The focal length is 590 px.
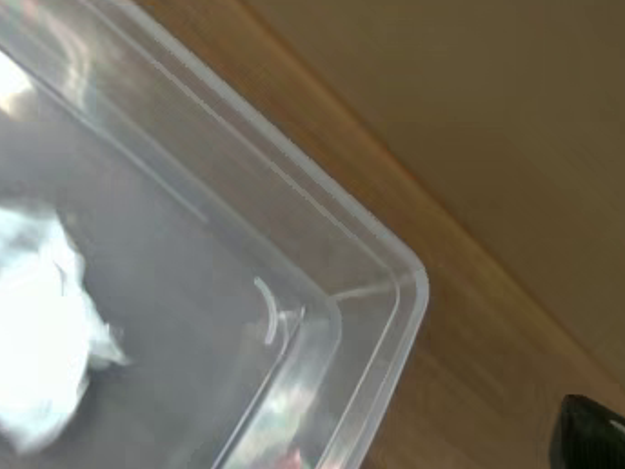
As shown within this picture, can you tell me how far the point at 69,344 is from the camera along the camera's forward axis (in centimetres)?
26.8

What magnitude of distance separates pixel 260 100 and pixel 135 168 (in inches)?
3.89

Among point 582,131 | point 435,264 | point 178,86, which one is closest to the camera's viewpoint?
point 178,86

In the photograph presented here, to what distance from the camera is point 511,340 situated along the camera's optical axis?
17.21 inches

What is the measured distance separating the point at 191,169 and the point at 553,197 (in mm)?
218

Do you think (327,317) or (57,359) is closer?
(57,359)

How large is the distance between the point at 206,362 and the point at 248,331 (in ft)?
0.099

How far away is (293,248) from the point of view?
335 millimetres

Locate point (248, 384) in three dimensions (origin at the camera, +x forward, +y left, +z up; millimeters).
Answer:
(326, 36, -82)

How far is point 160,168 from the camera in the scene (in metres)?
0.331

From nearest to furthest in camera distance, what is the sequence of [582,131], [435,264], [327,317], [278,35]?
[582,131], [327,317], [278,35], [435,264]

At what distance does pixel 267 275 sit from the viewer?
1.147 feet

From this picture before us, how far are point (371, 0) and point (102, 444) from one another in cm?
27.0

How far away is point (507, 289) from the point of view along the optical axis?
0.447m

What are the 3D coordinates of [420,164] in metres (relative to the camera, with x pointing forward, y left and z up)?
(0.404, -0.072, 0.047)

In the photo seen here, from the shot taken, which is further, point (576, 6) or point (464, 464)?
point (464, 464)

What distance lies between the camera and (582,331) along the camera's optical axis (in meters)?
0.452

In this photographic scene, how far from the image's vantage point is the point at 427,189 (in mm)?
422

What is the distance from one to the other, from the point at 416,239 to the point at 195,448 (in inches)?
8.02

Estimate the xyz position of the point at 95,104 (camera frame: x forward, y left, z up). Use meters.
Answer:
(0.318, 0.121, 0.072)

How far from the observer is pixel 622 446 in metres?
0.080

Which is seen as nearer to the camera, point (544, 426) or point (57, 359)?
point (57, 359)

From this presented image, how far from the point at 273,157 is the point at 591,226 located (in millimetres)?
217
